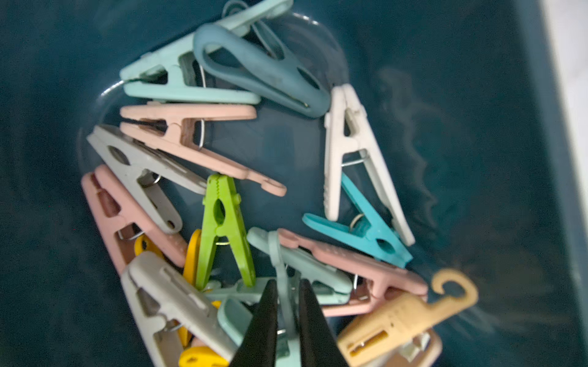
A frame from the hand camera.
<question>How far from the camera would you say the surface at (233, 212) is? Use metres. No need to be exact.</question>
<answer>approximately 0.09 m</answer>
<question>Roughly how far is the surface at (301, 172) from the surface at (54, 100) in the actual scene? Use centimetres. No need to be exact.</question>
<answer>approximately 10 cm</answer>
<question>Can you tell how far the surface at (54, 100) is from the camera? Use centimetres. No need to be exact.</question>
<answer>approximately 8 cm</answer>
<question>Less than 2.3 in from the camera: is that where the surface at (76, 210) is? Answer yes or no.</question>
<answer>no</answer>
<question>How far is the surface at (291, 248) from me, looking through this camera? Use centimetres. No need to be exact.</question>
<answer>approximately 10 cm</answer>
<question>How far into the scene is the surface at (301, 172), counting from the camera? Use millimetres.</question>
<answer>approximately 102 mm</answer>
